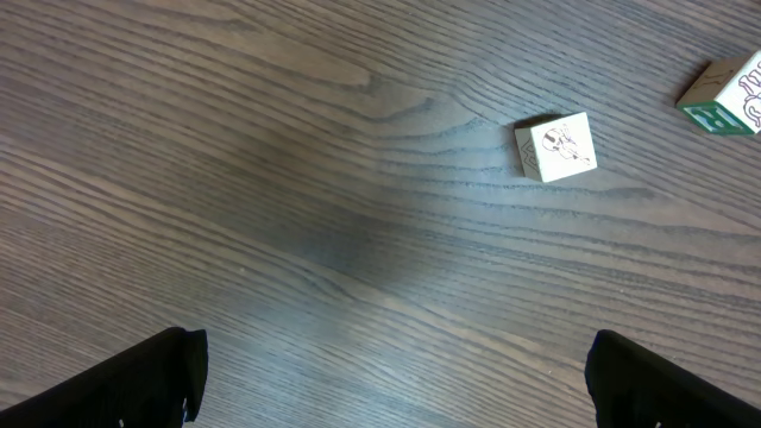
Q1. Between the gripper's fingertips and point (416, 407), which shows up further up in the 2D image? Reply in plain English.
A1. In the 2D image, the gripper's fingertips appear further up.

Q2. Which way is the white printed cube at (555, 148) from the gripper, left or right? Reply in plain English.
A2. Relative to the end effector, the white printed cube at (555, 148) falls on the right.

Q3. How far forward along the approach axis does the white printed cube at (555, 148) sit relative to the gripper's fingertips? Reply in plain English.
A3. Along the gripper's pointing direction, the white printed cube at (555, 148) lies ahead of the fingertips by 0.127m.

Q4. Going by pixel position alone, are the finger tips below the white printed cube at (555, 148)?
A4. Yes.

